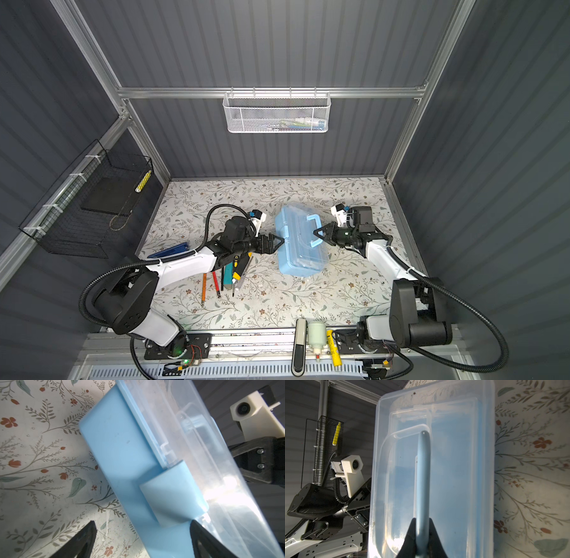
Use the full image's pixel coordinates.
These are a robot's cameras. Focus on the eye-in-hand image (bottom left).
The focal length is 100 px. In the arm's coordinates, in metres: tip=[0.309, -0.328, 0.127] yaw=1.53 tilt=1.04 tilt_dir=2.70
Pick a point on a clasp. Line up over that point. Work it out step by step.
Clasp: at (171, 497)
Where the gripper would land: (106, 524)
Gap right in the picture ≈ 0.013 m
Gap up in the picture ≈ 0.023 m
Picture right, in the arm's axes = (cos(yaw), sin(yaw)) = (cos(1.53), sin(1.53)) = (0.041, 0.999)
Picture up, in the arm's axes = (-sin(yaw), cos(yaw)) = (-0.999, 0.041)
Move = gap right × picture right + gap up × picture up = 0.013 × (0.041, 0.999) + 0.023 × (-0.999, 0.041) = (-0.022, 0.014) m
Goal = tip + move = (0.309, -0.328) + (-0.022, 0.014) = (0.287, -0.314) m
Distance to move = √((-0.022)² + 0.014²) = 0.026 m
Lined up already (within 0.02 m)? 0.026 ≥ 0.02, so no
